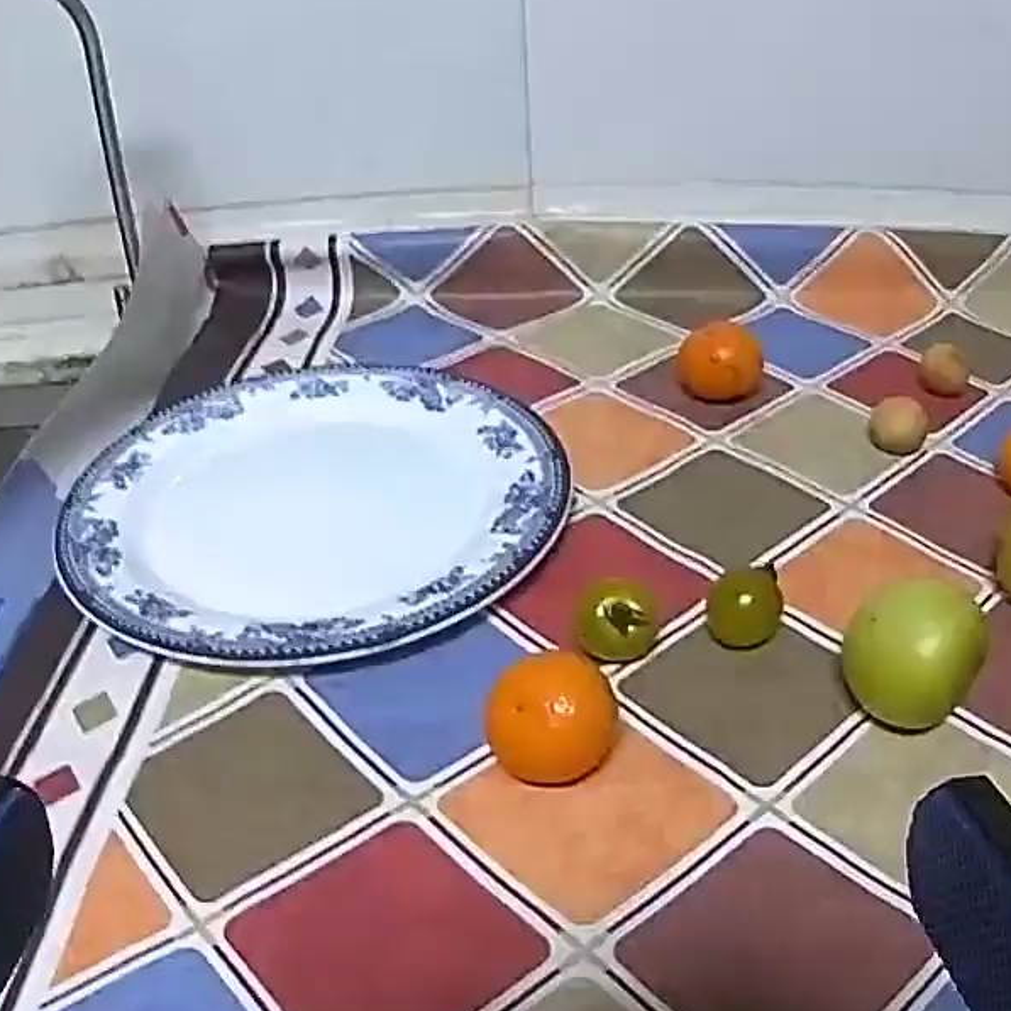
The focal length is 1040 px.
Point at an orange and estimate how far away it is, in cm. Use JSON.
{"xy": [552, 717], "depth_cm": 30.2}
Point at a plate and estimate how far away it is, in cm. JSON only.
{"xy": [298, 519], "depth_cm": 44.0}
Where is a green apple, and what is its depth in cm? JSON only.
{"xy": [918, 640], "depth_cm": 30.4}
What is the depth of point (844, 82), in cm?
56.7
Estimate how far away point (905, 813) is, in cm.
29.4
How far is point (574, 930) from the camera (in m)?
0.27
